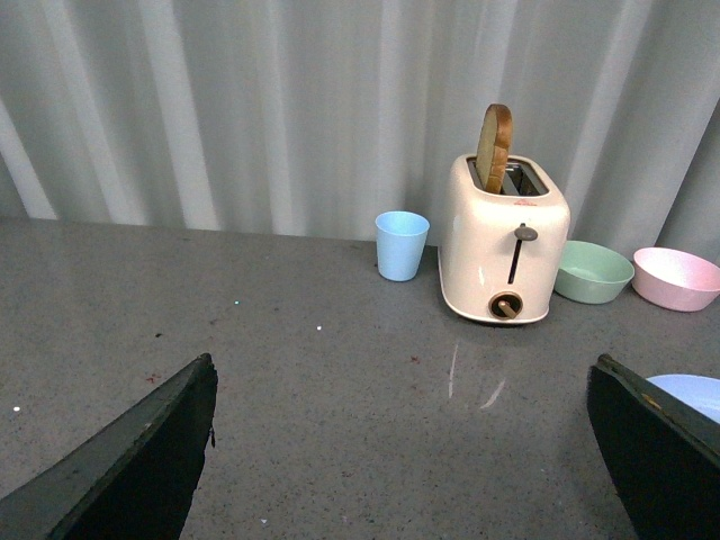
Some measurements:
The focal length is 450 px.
(1) Checking: how far is the surface at (674, 160) from my camera right now? [cm]
Solution: 62.7 cm
(2) If I'm looking through this camera, how far away is the surface at (222, 288)? [cm]
Solution: 63.5 cm
(3) Could you estimate how far the surface at (425, 321) is from the camera? [cm]
Solution: 57.8 cm
(4) Compare the depth of the surface at (685, 438) and the surface at (128, 65); which is closer to the camera?
Solution: The surface at (685, 438)
(5) Depth reading at the surface at (489, 264)? [cm]
Solution: 51.9 cm
(6) Would you say the surface at (272, 324) sits under 70 cm away from the camera? Return a boolean.
Solution: True
(7) Tell me the distance between the surface at (222, 288) and the surface at (425, 321). [cm]
Solution: 28.8 cm
(8) What is the direct line distance between the surface at (685, 438) and the surface at (489, 264)? [cm]
Solution: 45.8 cm
